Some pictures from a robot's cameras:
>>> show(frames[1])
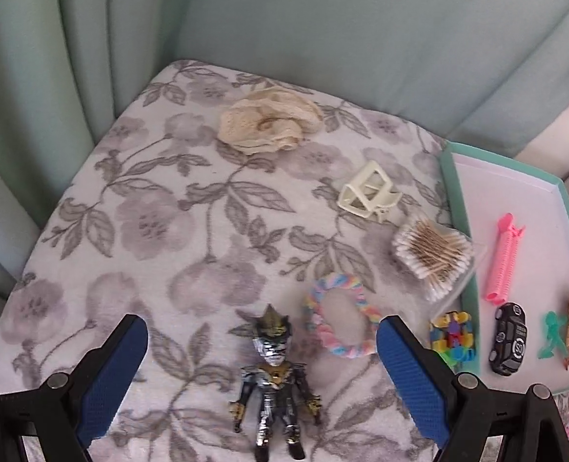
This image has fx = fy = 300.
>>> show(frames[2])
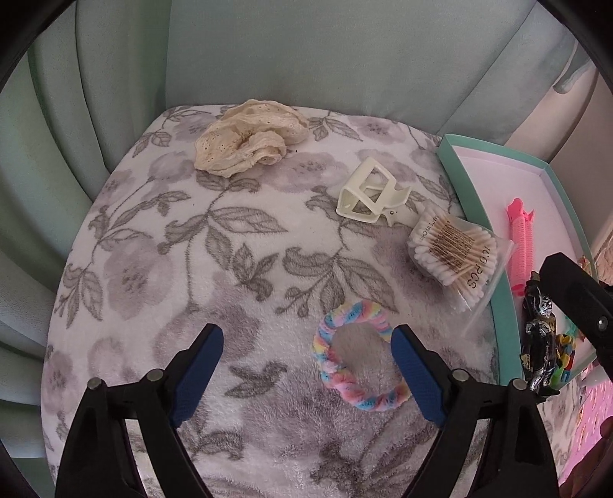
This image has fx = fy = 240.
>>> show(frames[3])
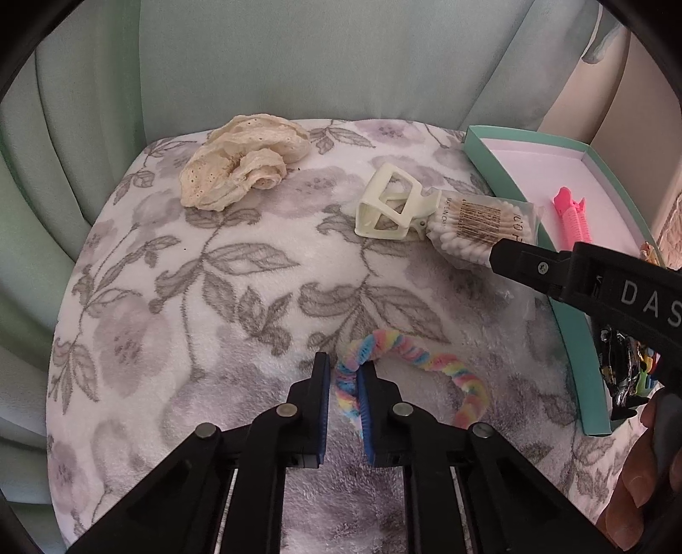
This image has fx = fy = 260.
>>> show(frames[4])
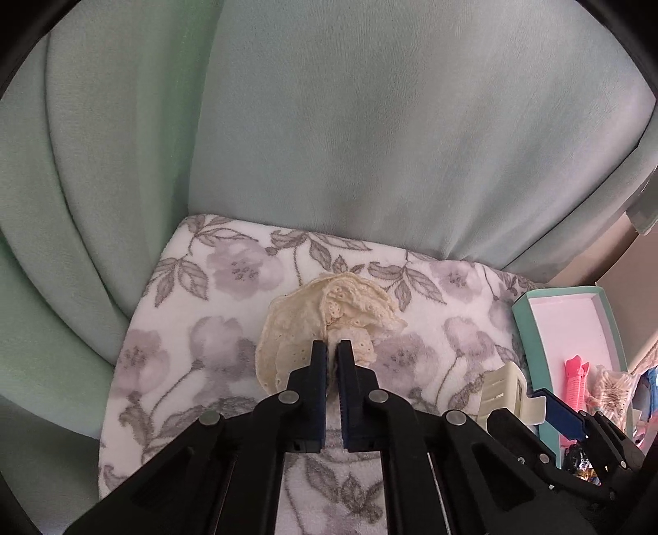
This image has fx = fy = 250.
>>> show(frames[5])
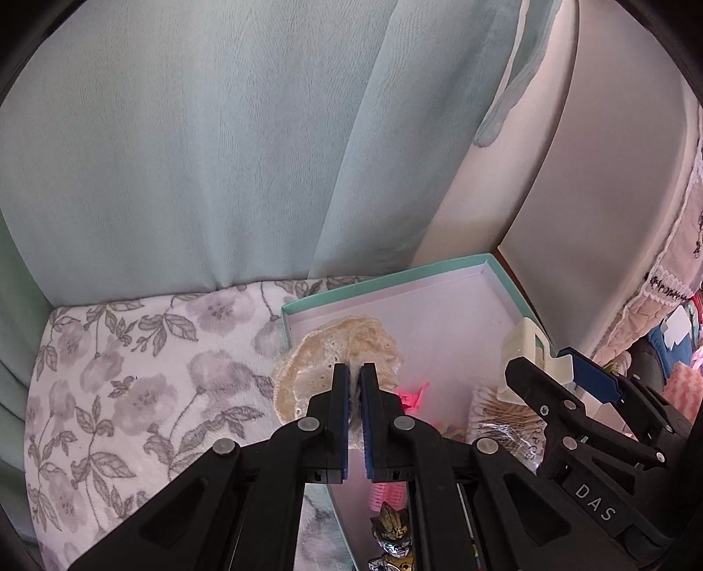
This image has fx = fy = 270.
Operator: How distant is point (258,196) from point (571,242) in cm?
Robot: 30.5 cm
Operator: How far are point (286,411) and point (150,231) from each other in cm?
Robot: 20.5 cm
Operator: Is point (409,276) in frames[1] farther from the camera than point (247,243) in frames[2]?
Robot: Yes
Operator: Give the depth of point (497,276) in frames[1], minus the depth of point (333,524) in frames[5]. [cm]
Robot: 8.6 cm
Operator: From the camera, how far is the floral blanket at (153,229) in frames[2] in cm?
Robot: 16.3 cm
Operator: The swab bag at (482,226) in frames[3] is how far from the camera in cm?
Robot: 13.5 cm
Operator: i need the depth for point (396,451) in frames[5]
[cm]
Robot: 6.8 cm
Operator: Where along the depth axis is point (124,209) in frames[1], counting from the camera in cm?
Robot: 23.4 cm
